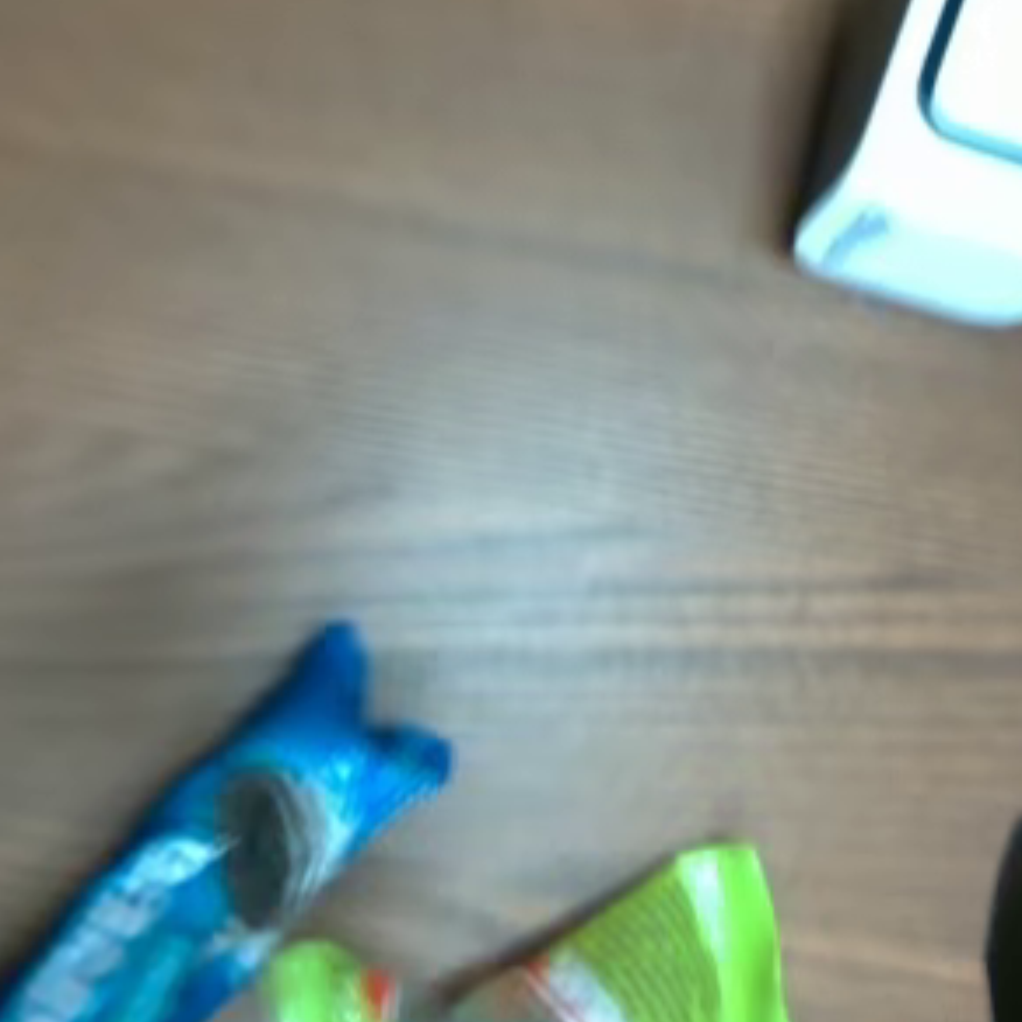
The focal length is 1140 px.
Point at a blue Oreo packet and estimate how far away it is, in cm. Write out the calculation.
Pixel: (253, 827)
Edges: (119, 856), (251, 982)
Size in the image = sqrt((251 - 119)^2 + (982 - 856)^2) = 182 px
Physical size ≈ 5.1 cm
Distance from the camera = focal length * physical size / size in the image = 1140 * 5.1 / 182 = 31.9 cm
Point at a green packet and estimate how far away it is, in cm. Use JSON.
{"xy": [635, 1016], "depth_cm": 31.0}
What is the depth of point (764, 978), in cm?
33.6
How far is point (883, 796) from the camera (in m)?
0.37
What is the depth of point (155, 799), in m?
0.34
